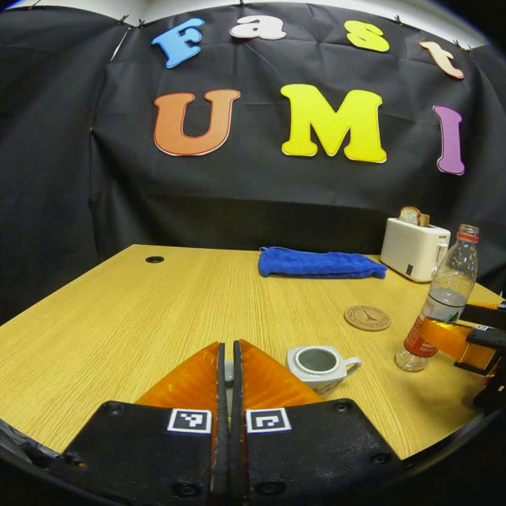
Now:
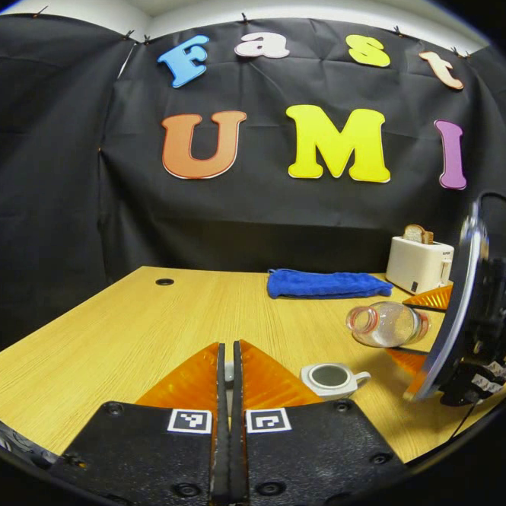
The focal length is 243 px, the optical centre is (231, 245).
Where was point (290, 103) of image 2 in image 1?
[285, 82]
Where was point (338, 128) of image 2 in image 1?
[334, 108]
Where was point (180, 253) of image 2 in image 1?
[171, 230]
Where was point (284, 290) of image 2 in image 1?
[276, 268]
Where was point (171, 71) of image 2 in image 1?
[165, 52]
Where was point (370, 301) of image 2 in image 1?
[363, 283]
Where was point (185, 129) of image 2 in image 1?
[177, 107]
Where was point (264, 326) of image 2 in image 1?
[253, 306]
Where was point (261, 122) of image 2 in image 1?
[255, 101]
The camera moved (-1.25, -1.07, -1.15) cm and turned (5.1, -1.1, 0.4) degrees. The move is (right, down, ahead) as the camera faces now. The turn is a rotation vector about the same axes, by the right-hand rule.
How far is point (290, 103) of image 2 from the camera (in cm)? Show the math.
Same point in image 1: (285, 82)
Lens distortion: too large to triangulate
Depth ≈ 67.8 cm
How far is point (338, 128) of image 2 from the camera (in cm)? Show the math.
Same point in image 1: (334, 108)
Lens distortion: too large to triangulate
Depth ≈ 64.9 cm
